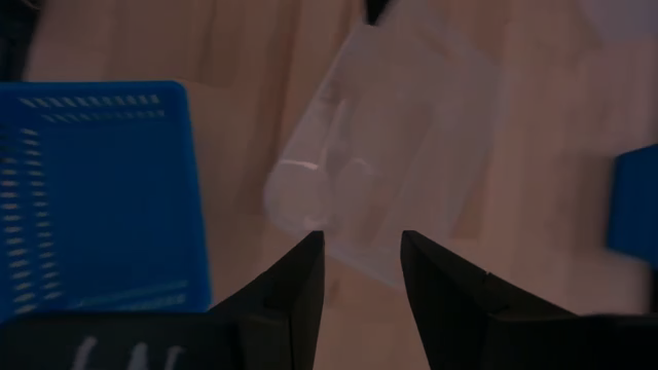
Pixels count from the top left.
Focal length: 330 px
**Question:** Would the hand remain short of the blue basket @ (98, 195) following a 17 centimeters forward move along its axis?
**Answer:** No

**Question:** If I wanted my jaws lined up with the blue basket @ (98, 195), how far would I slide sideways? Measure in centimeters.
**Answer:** 18.5 to the left

